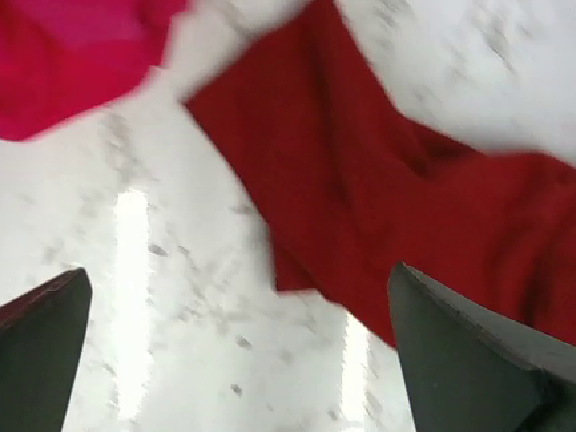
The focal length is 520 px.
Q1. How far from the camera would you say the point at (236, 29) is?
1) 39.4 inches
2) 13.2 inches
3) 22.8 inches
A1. 2

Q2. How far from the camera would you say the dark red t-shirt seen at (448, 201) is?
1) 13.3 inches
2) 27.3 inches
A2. 1

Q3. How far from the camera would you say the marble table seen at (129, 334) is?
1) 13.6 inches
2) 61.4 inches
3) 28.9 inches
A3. 1

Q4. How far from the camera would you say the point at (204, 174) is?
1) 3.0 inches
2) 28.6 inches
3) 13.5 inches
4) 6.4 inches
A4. 3

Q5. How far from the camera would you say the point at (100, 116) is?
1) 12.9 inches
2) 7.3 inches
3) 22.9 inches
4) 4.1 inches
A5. 1

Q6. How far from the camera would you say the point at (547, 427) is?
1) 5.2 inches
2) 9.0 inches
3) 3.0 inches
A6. 3

